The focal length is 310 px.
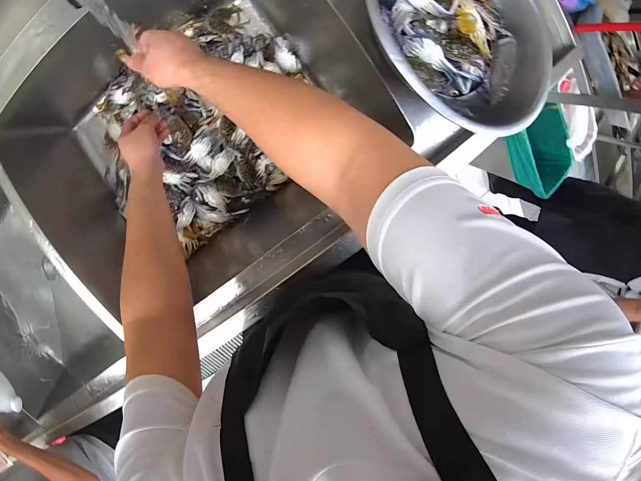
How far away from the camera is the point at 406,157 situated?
0.738ft

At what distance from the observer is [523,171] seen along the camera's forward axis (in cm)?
104.0

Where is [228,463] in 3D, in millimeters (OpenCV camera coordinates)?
(-64, 163, 175)

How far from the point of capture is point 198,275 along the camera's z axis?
73.8 cm

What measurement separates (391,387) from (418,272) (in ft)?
0.26

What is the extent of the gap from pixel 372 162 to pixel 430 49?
0.30m

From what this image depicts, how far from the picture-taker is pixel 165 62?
0.29 m

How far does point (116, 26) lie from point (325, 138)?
0.26 m

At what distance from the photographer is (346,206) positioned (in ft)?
0.84

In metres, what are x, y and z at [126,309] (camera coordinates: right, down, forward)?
(-0.232, 0.087, 0.317)

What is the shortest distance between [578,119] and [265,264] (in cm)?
132.8

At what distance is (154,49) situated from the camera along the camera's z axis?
0.29 m

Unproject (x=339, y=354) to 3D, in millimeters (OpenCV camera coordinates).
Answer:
(16, 91, 236)

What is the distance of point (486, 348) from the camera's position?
5.85 inches

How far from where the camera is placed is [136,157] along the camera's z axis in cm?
39.1

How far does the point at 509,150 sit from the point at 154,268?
123.3 centimetres

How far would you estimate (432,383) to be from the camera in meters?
0.16
